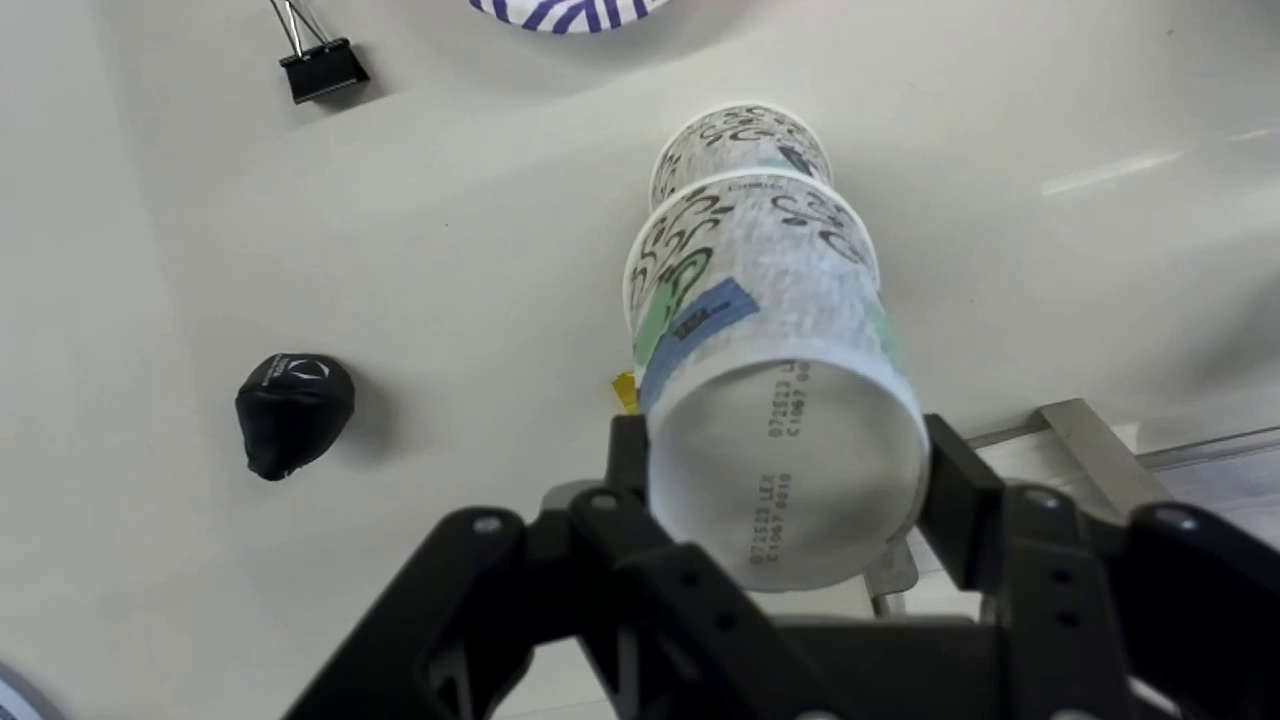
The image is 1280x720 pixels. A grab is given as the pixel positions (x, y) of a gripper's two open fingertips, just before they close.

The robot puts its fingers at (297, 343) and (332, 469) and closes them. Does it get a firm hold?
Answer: Yes

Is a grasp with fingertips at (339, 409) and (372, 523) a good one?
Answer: No

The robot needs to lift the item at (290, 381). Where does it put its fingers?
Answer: [[236, 361], [355, 444]]

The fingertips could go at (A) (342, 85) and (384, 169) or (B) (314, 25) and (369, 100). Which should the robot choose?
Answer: B

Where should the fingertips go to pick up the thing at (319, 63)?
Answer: [[306, 22], [348, 113]]

